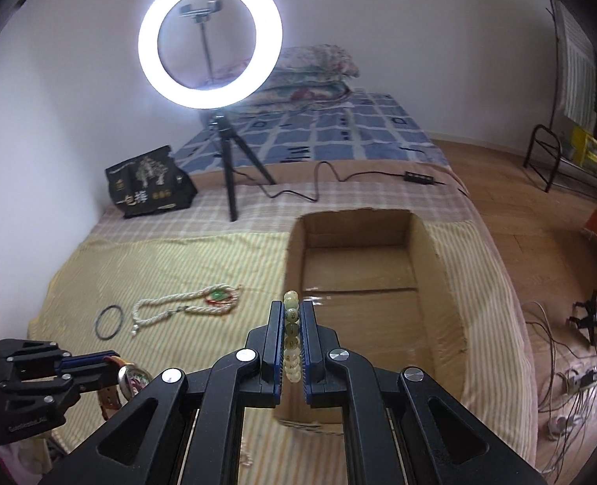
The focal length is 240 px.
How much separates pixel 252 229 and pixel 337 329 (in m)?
0.235

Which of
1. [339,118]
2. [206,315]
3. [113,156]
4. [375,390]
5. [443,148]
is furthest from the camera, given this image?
[443,148]

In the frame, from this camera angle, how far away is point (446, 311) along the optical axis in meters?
0.214

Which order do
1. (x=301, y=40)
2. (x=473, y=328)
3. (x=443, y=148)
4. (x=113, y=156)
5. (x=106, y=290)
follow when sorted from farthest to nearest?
1. (x=443, y=148)
2. (x=301, y=40)
3. (x=113, y=156)
4. (x=106, y=290)
5. (x=473, y=328)

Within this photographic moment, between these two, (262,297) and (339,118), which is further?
(339,118)

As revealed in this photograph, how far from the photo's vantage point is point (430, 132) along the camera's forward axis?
1.394 metres

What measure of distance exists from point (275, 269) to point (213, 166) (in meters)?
0.476

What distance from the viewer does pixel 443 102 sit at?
121.1 centimetres

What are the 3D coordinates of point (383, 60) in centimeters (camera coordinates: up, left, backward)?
(112.7, -53.6, -111.0)

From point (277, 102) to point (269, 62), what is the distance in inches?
32.57

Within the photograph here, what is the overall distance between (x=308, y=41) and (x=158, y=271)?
1.500 metres

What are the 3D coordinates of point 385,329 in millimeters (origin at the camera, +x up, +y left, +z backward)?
(-101, -102, -257)

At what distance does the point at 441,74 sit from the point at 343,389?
5.803 feet

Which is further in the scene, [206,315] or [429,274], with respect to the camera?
[206,315]

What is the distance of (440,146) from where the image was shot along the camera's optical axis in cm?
133.4

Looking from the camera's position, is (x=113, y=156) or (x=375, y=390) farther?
(x=113, y=156)

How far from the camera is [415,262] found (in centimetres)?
29.9

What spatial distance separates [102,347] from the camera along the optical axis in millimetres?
270

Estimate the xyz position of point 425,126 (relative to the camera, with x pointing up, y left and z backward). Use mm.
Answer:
(809, -885, -1371)

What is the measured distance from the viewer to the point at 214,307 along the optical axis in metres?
0.314

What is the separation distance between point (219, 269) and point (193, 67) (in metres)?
0.357

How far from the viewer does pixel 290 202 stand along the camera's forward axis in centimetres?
46.4

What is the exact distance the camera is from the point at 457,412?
0.148 ft
